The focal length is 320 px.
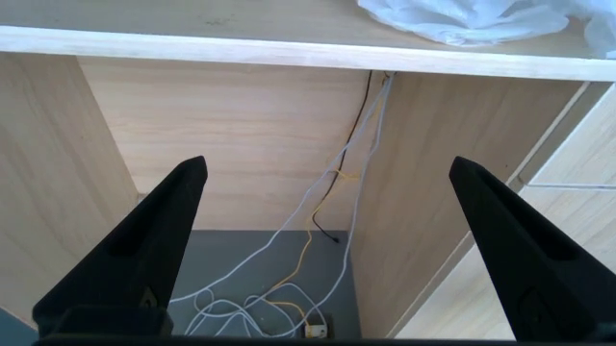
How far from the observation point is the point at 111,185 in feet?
2.76

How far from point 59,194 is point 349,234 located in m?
0.84

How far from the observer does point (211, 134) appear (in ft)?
2.82

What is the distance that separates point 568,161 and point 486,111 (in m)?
0.12

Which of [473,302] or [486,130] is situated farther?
[473,302]

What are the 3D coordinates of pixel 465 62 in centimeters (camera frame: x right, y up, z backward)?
(12.4, 9.3, -24.9)

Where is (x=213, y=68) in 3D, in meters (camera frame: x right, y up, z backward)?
(-0.216, 0.259, -0.728)

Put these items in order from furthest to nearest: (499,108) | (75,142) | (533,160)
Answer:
(75,142) > (499,108) > (533,160)

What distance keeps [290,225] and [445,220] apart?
2.332ft

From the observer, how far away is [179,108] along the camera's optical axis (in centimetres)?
79.7

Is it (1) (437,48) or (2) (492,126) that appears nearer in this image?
(1) (437,48)

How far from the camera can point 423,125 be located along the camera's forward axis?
0.59 metres

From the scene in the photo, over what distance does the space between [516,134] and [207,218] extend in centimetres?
98.5

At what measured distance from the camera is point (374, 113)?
79.3 centimetres

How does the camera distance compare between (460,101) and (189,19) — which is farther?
(460,101)

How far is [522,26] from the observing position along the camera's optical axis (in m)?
0.25

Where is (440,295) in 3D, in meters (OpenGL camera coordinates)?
(0.239, -0.205, -0.575)

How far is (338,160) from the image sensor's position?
3.052 ft

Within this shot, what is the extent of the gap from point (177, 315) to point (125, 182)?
44.1 cm

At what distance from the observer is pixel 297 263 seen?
1101 millimetres

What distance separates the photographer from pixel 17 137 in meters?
0.56

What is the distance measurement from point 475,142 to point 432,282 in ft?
0.87

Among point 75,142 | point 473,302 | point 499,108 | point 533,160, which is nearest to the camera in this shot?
point 533,160
